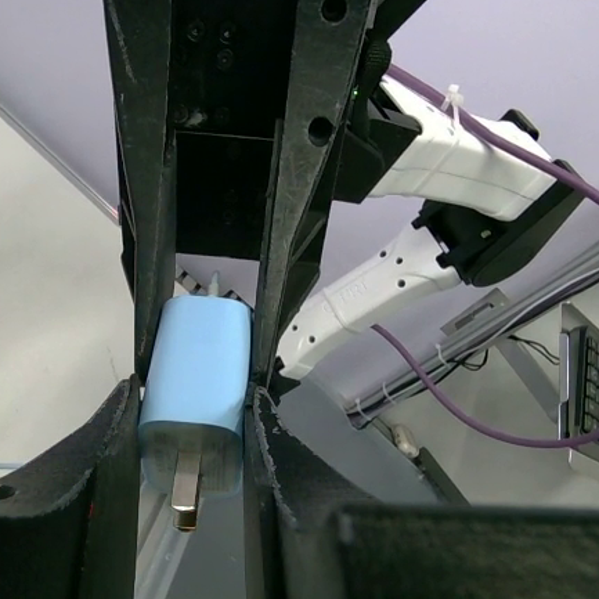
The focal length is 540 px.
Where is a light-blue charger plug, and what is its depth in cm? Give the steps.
Position in the image: (199, 370)
Edge pixels: (184, 529), (201, 296)
Apparent size = √((201 − 184)² + (529 − 296)²) = 234 px
True size ≈ 6.2 cm
Depth = focal length × true size ÷ apparent size = 540 × 6.2 ÷ 234 = 14.3 cm
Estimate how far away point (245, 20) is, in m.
0.16
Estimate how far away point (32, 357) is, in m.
0.55
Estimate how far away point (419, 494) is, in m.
0.93
